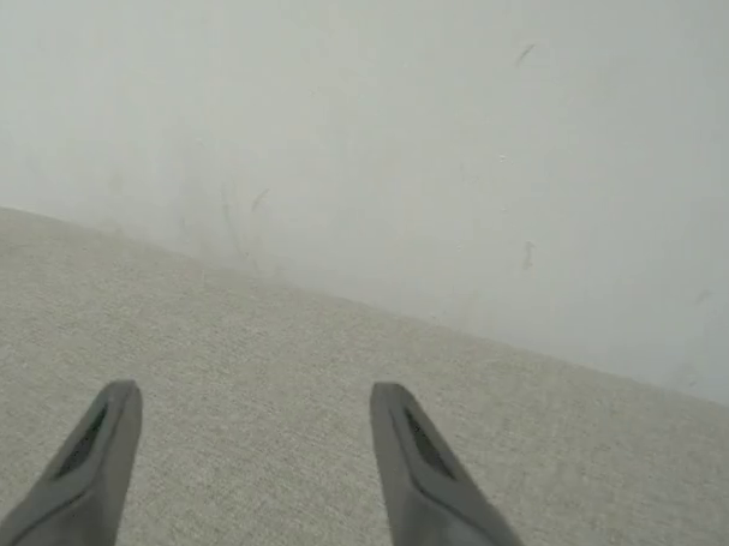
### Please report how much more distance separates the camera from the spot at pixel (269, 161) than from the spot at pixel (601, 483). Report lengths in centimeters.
31.2 cm

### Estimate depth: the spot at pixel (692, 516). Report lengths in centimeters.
18.7 cm

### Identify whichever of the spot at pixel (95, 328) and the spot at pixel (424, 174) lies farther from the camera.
The spot at pixel (424, 174)

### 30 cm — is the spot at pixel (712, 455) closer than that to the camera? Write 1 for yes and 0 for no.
1

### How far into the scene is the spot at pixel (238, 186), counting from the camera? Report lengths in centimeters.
53.4 cm

